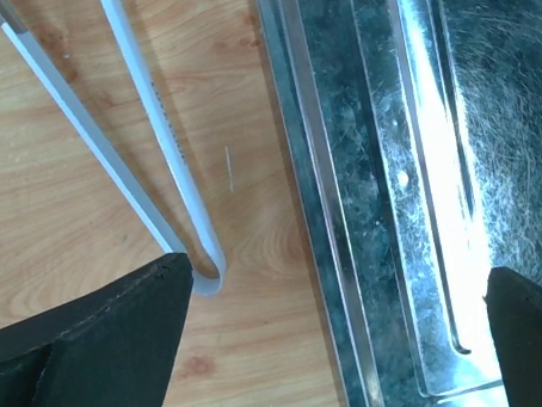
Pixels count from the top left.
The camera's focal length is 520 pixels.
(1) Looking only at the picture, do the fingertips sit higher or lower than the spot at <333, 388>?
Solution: Higher.
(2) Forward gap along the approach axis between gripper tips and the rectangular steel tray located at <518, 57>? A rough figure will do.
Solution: 15 cm.
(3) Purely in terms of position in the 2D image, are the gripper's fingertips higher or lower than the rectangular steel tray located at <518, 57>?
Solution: Lower.
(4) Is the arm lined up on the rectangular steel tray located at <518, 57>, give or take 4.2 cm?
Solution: No.
